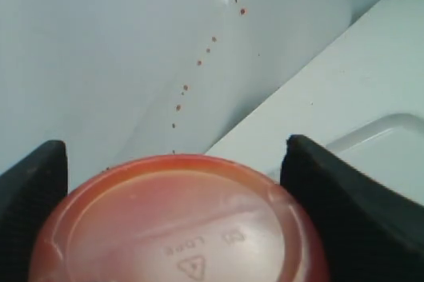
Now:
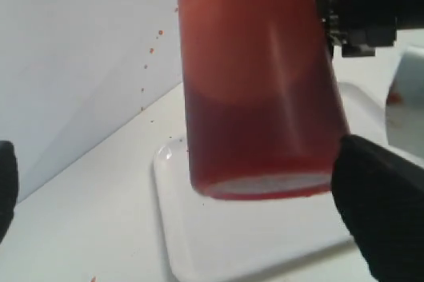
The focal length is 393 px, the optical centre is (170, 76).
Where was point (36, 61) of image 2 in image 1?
[56, 125]
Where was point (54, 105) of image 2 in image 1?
[77, 173]
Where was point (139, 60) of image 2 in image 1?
[168, 121]
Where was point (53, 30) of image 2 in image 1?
[73, 92]
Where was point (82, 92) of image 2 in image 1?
[107, 157]
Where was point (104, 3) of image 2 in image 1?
[125, 63]
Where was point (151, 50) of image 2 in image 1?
[180, 110]
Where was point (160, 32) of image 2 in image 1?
[187, 90]
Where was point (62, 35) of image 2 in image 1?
[83, 97]
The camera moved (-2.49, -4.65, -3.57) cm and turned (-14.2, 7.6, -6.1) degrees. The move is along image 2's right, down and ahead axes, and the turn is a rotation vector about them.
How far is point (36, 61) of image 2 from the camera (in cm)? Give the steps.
Same point in image 1: (56, 125)
Lens distortion: small
Corrected for the turn = (56, 125) rotated by (14.2, -7.6, 6.1) degrees = (-3, 11)
Parallax in y = 11 - 61 = -50 px
Pixels from centre = 11 - 76 = -65 px
Depth = (focal length * move down - pixels from centre * move ahead) / parallax = (393 * (-4.65) - (-65) * (-3.57)) / (-50) = (-1827.45 - 232.05) / (-50) = -2059.5 / (-50) = 41.2 cm
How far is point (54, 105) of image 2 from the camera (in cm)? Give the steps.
Same point in image 1: (77, 173)
Lens distortion: small
Corrected for the turn = (77, 173) rotated by (14.2, -7.6, 6.1) degrees = (18, 62)
Parallax in y = 62 - 105 = -43 px
Pixels from centre = 62 - 76 = -14 px
Depth = (focal length * move down - pixels from centre * move ahead) / parallax = (393 * (-4.65) - (-14) * (-3.57)) / (-43) = (-1827.45 - 49.98) / (-43) = -1877.43 / (-43) = 43.7 cm
